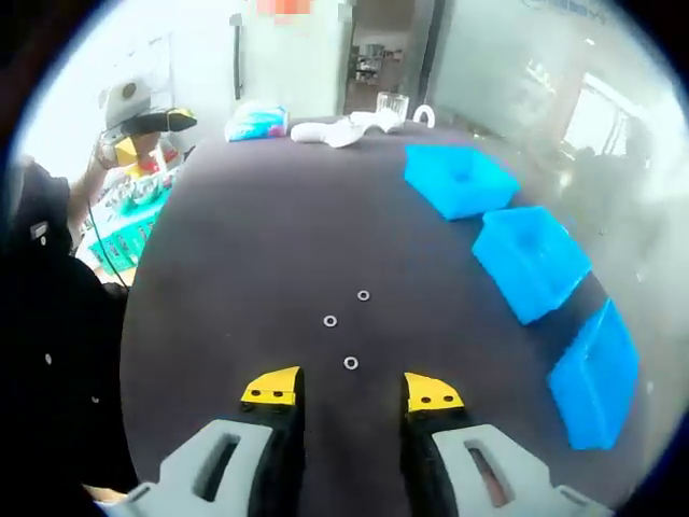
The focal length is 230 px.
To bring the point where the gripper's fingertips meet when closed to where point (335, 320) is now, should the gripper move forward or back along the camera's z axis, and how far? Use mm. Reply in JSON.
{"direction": "forward", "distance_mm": 47}

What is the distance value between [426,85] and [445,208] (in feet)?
2.015

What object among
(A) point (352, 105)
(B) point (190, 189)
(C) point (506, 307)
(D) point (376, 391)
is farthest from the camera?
(A) point (352, 105)

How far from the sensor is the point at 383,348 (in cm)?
16.6

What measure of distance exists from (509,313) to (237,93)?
68.45 inches

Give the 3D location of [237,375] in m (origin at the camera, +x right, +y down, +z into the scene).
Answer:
(-0.088, 0.081, 0.137)

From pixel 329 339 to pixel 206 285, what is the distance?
12.6 cm

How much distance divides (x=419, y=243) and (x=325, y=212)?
0.365 ft

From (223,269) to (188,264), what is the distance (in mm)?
47

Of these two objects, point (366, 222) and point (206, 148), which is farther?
point (206, 148)

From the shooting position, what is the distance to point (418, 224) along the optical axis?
0.262m

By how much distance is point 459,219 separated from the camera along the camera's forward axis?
28.2cm

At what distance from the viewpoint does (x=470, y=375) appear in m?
0.155

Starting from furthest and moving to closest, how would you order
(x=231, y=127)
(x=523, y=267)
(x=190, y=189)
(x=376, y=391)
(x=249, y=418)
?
(x=231, y=127) → (x=190, y=189) → (x=523, y=267) → (x=376, y=391) → (x=249, y=418)

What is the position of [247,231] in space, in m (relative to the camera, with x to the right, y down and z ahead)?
(-0.119, -0.037, 0.226)

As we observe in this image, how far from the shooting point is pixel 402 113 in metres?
0.494

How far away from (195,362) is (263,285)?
91mm

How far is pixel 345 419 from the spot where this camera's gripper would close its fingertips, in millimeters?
53

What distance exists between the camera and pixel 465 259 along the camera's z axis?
236 mm

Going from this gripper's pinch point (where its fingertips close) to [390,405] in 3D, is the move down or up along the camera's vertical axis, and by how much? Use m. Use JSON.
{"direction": "down", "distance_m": 0.043}

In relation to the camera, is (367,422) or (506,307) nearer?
(367,422)

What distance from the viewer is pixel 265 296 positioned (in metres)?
0.181

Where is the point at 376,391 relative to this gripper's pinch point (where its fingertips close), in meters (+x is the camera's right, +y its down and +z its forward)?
(0.002, 0.034, 0.016)

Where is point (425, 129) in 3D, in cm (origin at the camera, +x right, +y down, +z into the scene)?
(19.7, -38.8, 54.9)

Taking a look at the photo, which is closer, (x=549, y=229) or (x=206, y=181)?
(x=549, y=229)

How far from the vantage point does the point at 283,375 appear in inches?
3.48

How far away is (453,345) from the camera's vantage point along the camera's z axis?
0.562 ft
